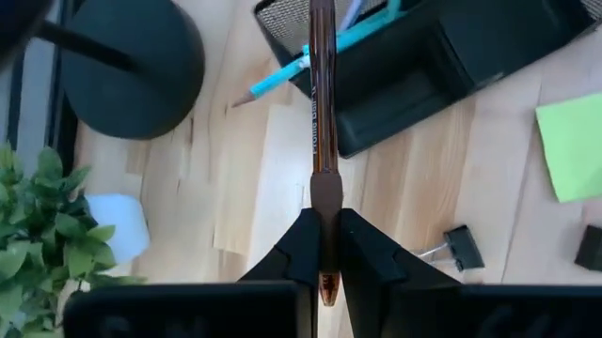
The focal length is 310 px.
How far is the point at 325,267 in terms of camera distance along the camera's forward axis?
9.8cm

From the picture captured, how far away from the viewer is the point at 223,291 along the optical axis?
0.035m

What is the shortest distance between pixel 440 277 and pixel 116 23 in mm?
358

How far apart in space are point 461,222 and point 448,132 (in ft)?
0.246

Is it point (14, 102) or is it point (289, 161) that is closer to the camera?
point (289, 161)

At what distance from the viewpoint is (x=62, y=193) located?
0.734 feet

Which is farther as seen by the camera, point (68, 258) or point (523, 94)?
point (523, 94)

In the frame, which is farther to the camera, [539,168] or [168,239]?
[168,239]

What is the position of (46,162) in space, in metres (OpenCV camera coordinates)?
(-0.189, -0.007, 0.222)

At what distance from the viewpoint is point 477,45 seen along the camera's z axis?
0.780 feet

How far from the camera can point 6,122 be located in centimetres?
34.2

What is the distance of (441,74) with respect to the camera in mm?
246

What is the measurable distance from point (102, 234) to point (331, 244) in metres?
0.189

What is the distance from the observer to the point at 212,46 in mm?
302

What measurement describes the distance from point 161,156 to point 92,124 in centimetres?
7.2

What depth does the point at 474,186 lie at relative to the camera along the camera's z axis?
0.248 meters

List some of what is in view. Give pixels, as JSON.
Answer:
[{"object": "organizer", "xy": [442, 56]}]

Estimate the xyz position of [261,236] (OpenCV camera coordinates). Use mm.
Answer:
(-40, 62, 293)
